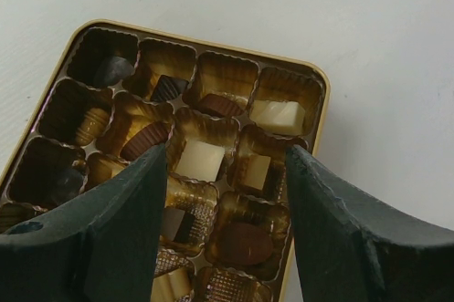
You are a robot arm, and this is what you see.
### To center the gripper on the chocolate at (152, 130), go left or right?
left

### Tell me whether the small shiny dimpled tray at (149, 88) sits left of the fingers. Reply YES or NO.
YES

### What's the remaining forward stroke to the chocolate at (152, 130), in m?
about 0.075 m

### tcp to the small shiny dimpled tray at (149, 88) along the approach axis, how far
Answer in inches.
about 4.4 in

